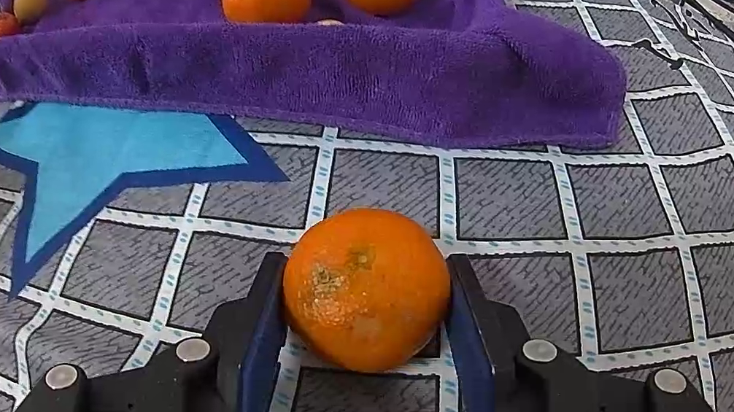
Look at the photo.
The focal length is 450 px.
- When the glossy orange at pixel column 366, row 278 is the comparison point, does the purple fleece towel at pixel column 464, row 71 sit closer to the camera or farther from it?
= farther
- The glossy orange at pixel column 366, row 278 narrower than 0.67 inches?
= No.
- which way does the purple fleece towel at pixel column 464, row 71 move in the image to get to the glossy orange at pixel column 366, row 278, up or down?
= down
